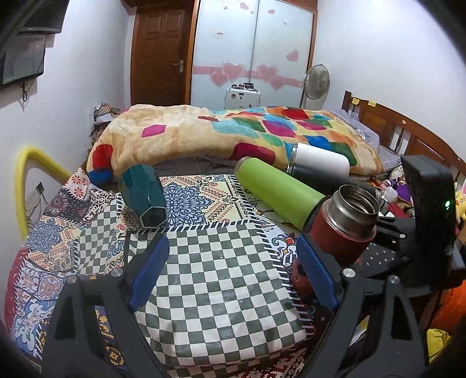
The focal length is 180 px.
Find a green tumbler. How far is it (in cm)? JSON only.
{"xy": [277, 193], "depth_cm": 26.9}
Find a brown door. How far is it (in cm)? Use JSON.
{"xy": [160, 55], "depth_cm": 189.1}
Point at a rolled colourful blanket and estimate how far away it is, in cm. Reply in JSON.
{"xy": [204, 137], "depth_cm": 55.1}
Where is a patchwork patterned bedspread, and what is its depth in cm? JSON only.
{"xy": [221, 276], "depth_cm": 19.2}
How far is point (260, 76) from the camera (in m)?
1.862
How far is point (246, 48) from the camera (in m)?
1.628
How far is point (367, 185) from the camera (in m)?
0.288
